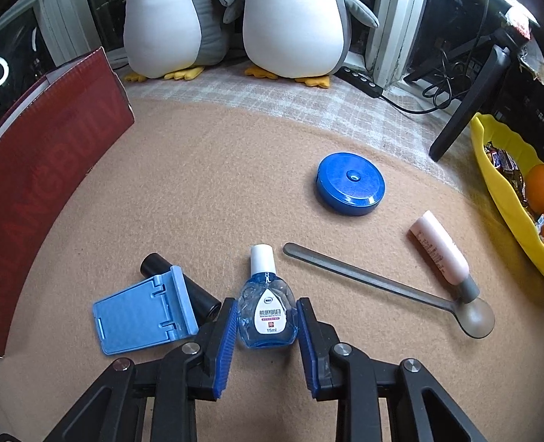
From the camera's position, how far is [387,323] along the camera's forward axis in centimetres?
11.7

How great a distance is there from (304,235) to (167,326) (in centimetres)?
9.6

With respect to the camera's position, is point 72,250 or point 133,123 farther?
point 133,123

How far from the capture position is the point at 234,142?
186 millimetres

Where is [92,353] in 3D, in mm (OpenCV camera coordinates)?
(-120, 85, 102)

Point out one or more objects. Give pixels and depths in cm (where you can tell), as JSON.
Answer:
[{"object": "yellow tray", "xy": [507, 212]}, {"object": "eye-drop bottle", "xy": [267, 311], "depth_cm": 10.3}, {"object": "long grey spoon", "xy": [386, 284], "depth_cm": 12.5}, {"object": "pink tube", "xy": [441, 248], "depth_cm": 12.3}, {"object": "round blue case", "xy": [350, 188], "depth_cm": 14.8}, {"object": "light blue folding stand", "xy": [144, 316], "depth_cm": 10.3}]

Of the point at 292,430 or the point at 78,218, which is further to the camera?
the point at 78,218

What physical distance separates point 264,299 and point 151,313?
6.1 cm

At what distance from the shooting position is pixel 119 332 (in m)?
0.102

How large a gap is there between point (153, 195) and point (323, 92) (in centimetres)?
20.6

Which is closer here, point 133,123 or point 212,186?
point 212,186

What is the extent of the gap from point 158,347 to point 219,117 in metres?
0.198

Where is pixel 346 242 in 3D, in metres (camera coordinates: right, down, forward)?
(0.048, 0.013, 0.143)

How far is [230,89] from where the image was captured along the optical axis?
236 millimetres

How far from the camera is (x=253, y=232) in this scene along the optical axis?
0.146 metres

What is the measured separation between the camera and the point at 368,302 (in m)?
0.124

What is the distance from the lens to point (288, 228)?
0.147 meters

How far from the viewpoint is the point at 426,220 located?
0.131 meters
